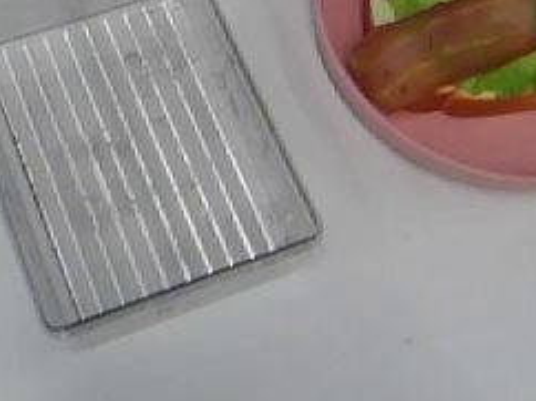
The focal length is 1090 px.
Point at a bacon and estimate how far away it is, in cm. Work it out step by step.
Pixel: (415, 56)
Endpoints: (455, 0), (481, 71)
Size in the image = √((481 - 455)² + (71 - 0)²) = 76 px
Actual size ≈ 3.9 cm
Depth = focal length × actual size / size in the image = 1090 × 3.9 / 76 = 55.9 cm
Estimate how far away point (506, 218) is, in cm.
55.5
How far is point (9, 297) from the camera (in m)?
0.521
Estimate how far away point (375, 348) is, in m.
0.523
